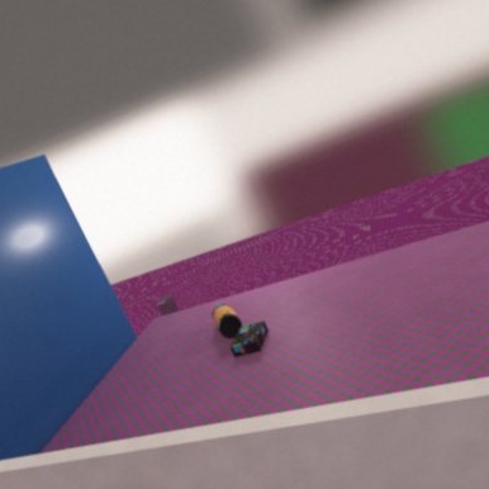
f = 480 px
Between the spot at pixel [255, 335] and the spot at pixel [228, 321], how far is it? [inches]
3.9 inches
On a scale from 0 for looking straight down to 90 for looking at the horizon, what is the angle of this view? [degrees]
76 degrees
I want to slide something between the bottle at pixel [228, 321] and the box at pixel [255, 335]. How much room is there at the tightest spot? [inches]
0.7 inches
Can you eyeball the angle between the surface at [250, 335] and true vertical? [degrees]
89 degrees
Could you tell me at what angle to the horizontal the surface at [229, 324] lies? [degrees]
89 degrees
